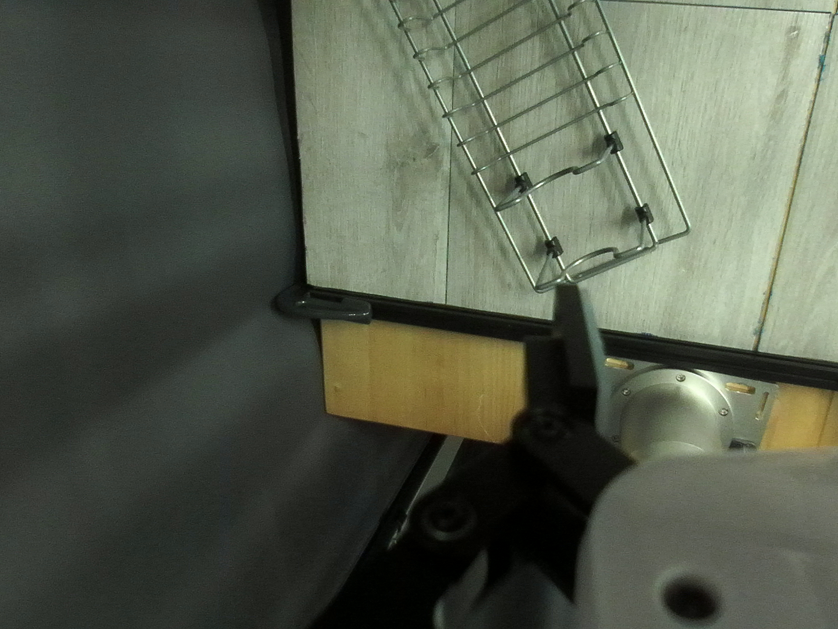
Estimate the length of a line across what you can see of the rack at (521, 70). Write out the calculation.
Real size ≈ 16.5 cm
Opposite edges: (462, 150), (631, 79)
Size in the image = sqrt((631 - 462)^2 + (150 - 79)^2) = 183 px
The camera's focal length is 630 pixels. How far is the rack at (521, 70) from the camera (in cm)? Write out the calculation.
Depth = focal length * real size / size in the image = 630 * 16.5 / 183 = 56.8 cm
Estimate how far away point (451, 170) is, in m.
0.603
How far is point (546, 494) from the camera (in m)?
0.100
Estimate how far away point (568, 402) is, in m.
0.111
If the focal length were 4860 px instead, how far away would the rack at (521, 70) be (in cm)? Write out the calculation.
Depth = focal length * real size / size in the image = 4860 * 16.5 / 183 = 438.2 cm
